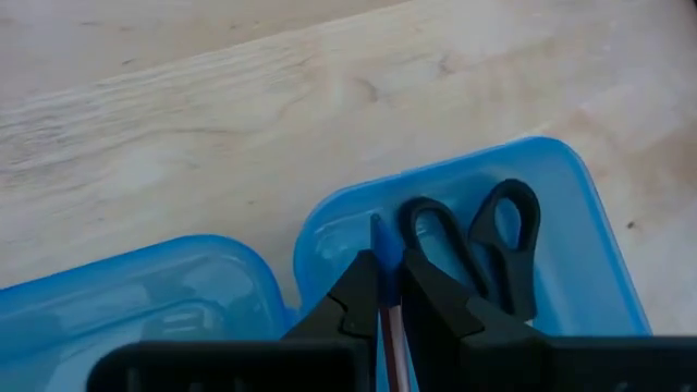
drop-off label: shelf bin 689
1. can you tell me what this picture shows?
a black gripper is over a blue plastic container holding black-handled scissors and something long with a blue end, on a light wooden surface with another blue container to the left.
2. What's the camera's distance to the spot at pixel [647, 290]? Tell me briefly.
0.270 metres from the camera.
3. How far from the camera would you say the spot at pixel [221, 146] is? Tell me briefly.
0.182 metres from the camera.
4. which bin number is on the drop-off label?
the label says bin 689.
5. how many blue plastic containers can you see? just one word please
two
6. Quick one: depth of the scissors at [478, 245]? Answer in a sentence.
It's about 0.193 metres away.
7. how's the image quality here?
it's a bit soft and blurry, with fairly dim lighting.
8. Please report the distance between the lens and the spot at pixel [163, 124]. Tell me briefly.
Estimated at 0.175 metres.
